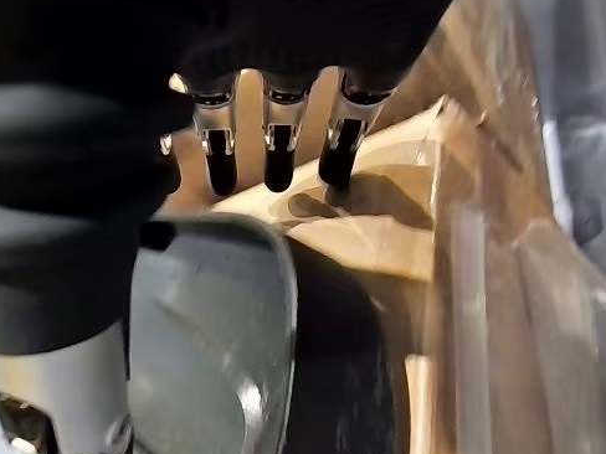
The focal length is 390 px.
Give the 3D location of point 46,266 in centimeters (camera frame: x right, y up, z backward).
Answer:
(-3.5, -0.5, -5.0)

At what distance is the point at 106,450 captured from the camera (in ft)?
0.25

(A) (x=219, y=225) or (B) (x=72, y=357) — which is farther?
(A) (x=219, y=225)

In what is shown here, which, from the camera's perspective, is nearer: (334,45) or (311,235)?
(334,45)

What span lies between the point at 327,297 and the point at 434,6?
2.99 inches

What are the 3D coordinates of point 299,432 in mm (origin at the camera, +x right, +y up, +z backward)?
(-1, -50, -95)

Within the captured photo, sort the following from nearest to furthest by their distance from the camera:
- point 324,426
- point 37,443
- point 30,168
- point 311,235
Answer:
point 30,168, point 37,443, point 324,426, point 311,235

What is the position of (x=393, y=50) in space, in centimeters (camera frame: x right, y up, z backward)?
(1.8, 3.5, -8.3)

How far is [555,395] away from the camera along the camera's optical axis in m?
0.15

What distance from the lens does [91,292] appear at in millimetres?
58

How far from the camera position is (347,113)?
0.389 ft

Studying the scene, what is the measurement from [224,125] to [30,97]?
8.7cm

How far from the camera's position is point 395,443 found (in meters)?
0.10

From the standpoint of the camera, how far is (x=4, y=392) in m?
0.06

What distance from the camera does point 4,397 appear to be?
63mm

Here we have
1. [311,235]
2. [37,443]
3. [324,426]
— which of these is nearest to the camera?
[37,443]

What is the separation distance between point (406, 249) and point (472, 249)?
0.075ft

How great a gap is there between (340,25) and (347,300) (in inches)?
2.97

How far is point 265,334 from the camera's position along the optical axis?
14.8cm

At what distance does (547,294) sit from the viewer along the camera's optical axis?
161 millimetres

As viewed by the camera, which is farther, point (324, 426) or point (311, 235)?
point (311, 235)

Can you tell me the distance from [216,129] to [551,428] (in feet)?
0.48

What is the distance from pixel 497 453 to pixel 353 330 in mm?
52
